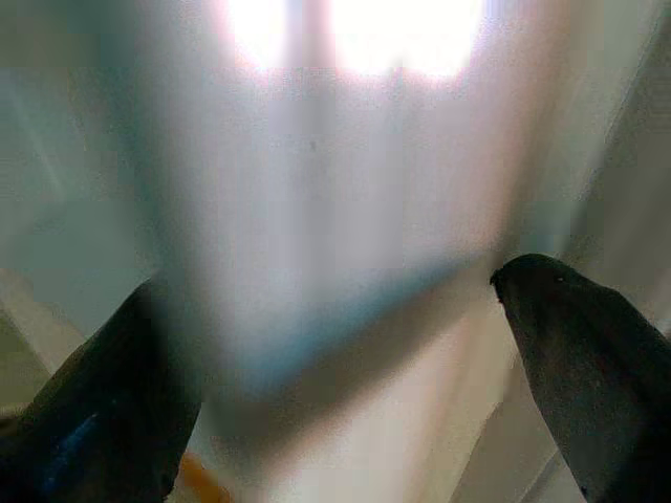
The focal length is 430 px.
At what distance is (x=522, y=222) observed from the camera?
95mm

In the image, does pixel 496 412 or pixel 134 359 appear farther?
pixel 496 412

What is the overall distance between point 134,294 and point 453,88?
6.5 centimetres

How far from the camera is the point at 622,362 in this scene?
2.48 inches

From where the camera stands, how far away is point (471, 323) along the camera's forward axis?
0.100 metres

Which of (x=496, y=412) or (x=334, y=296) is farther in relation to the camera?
(x=496, y=412)

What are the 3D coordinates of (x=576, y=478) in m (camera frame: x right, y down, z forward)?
(0.043, 0.041, 0.073)

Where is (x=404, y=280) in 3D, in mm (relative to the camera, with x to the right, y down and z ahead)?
(14, 6, 82)

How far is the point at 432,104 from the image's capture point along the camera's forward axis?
6.6cm

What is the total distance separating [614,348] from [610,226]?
0.121ft

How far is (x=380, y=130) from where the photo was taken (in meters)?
0.063

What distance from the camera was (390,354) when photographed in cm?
9.2

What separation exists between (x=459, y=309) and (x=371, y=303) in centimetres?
2.9

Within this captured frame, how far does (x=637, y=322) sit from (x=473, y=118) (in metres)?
0.041

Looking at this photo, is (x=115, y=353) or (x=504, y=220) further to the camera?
(x=504, y=220)

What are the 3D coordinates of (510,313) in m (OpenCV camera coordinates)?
(0.035, 0.013, 0.082)

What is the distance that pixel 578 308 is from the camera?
0.238 ft

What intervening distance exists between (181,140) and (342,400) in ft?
0.196

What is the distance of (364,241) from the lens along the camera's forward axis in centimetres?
7.0

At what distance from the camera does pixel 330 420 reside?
0.090m
